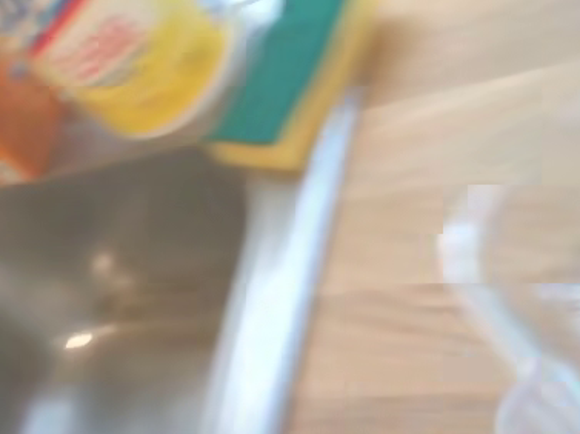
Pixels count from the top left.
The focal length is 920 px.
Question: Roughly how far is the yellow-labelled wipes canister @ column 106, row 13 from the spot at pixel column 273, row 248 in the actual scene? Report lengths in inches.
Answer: Approx. 5.8 in

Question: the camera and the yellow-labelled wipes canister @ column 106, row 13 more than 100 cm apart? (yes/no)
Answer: No

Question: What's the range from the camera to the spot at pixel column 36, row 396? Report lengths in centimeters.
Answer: Approx. 73.7 cm

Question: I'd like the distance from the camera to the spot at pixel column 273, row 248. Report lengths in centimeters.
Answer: Approx. 45.5 cm

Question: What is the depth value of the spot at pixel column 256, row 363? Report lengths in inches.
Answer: Approx. 16.7 in

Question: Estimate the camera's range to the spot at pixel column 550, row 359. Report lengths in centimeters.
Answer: Approx. 35.1 cm

